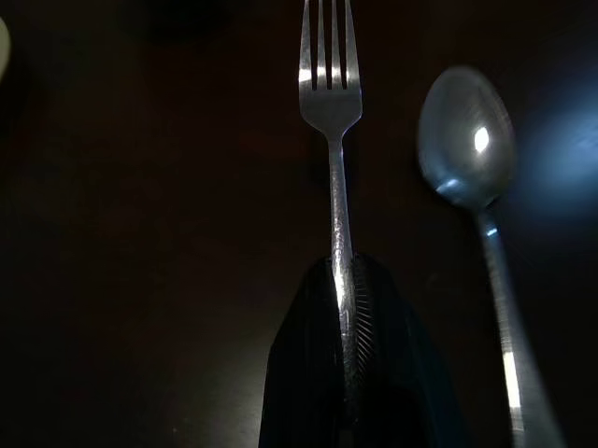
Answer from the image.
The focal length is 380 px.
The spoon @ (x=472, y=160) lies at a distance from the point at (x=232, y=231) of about 10 centimetres.
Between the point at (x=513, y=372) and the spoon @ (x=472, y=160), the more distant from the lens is the spoon @ (x=472, y=160).
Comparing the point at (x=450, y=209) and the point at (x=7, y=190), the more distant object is the point at (x=7, y=190).
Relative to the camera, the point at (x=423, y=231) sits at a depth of 15 centimetres.
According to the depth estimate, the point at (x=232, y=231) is 16 centimetres from the camera.
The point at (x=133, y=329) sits 14 centimetres from the camera.
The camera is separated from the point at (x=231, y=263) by 15 centimetres.
